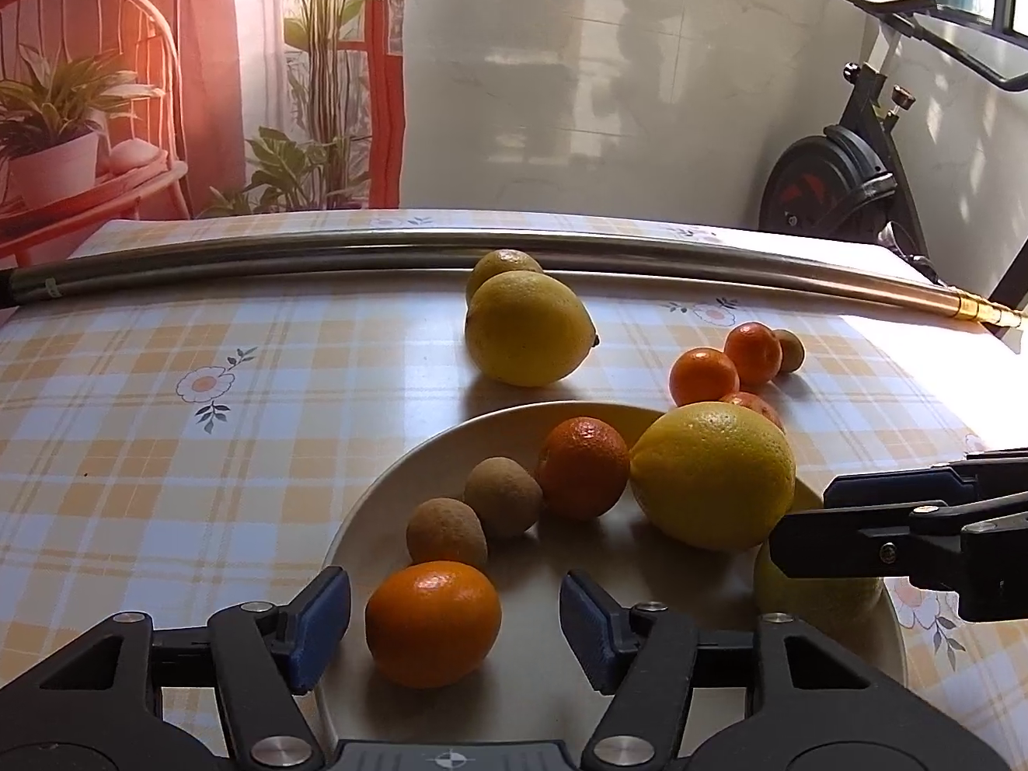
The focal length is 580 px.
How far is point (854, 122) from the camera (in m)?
0.93
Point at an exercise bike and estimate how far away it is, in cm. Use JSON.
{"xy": [841, 185], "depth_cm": 99.8}
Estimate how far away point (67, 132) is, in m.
0.59
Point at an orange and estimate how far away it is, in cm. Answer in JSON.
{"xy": [434, 616], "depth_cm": 13.8}
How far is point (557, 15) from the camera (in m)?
1.09
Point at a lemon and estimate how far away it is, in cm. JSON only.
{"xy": [711, 469], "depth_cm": 18.0}
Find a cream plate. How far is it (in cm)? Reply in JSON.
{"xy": [530, 690], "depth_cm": 16.6}
